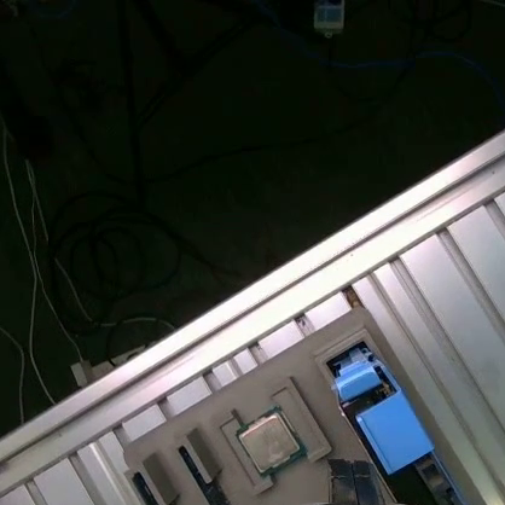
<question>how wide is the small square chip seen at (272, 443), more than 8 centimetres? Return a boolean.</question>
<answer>false</answer>
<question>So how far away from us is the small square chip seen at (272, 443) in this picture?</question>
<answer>32.7 centimetres</answer>
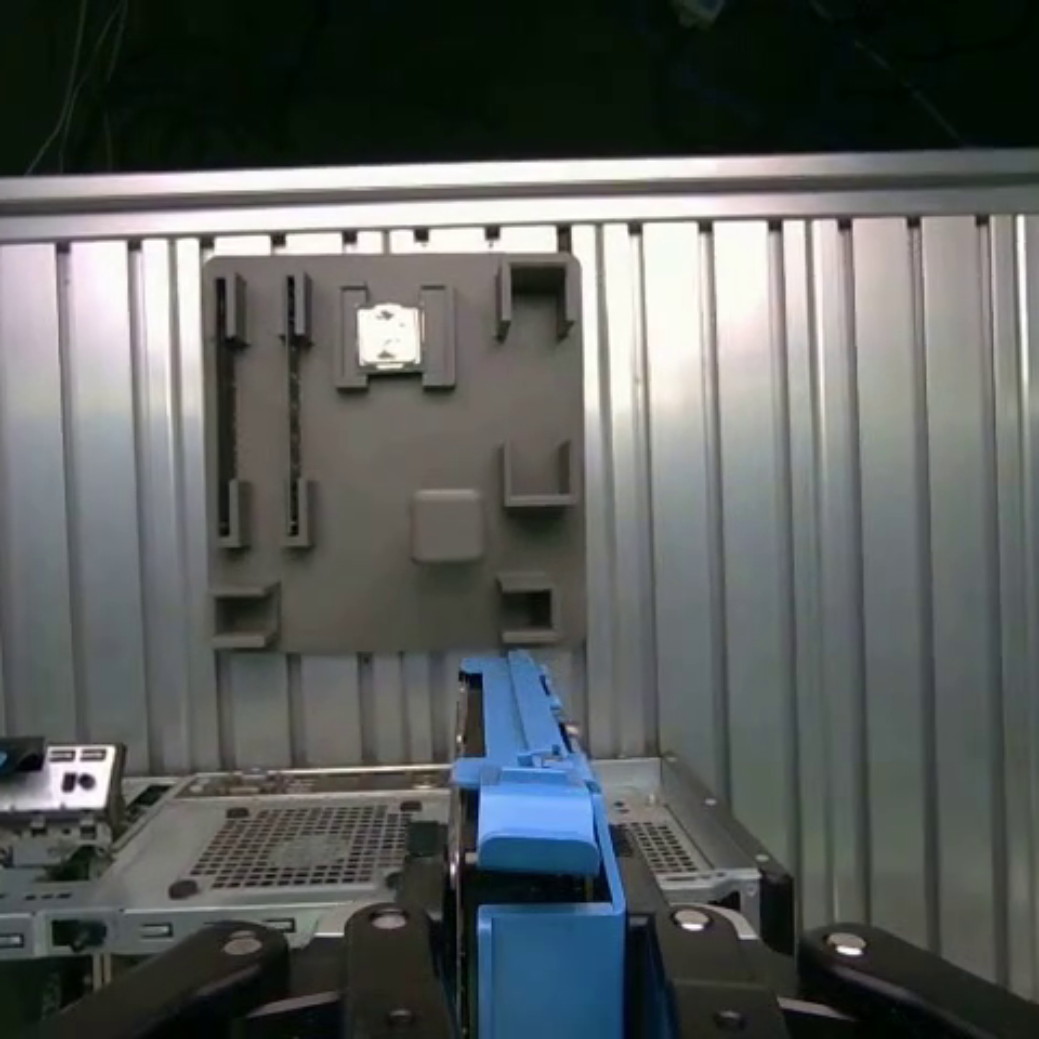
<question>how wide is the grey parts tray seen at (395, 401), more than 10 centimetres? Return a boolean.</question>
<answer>true</answer>
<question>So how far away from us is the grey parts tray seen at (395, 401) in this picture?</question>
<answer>46.8 centimetres</answer>
